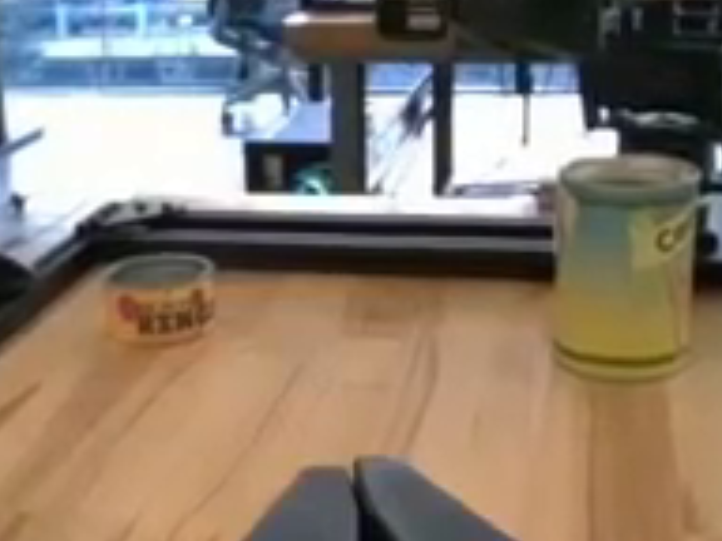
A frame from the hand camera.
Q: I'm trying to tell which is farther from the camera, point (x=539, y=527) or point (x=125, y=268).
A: point (x=125, y=268)
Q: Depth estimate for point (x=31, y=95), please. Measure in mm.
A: 4806 mm
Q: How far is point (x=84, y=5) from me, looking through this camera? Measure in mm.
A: 4582 mm
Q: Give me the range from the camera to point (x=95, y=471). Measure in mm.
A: 529 mm
